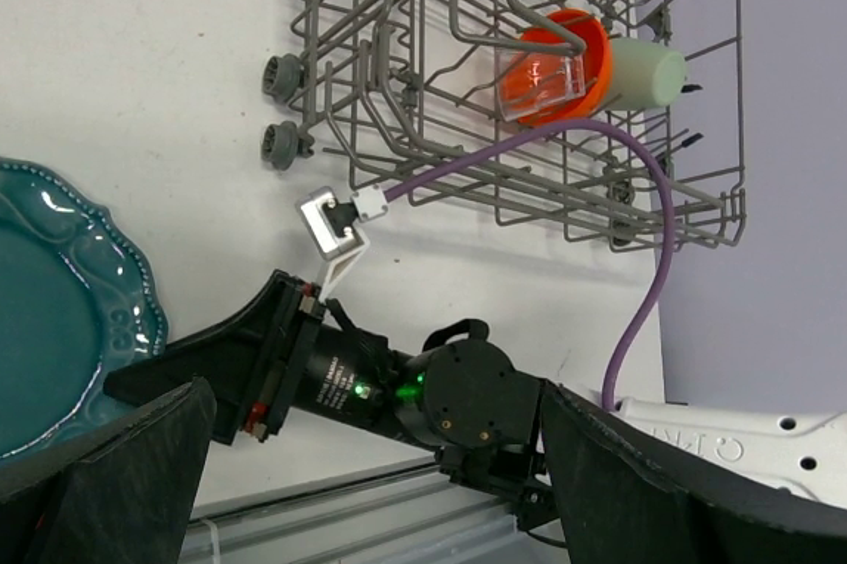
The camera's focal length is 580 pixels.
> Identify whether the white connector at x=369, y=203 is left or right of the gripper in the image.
Left
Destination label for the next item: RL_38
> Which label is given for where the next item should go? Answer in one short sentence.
The next item should go to RL_38.
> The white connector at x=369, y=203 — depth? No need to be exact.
35 centimetres
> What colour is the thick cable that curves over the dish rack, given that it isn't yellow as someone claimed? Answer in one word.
Purple
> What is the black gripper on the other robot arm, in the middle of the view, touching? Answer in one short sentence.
It is touching the rim of a teal plate.
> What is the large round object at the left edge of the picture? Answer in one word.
Plate
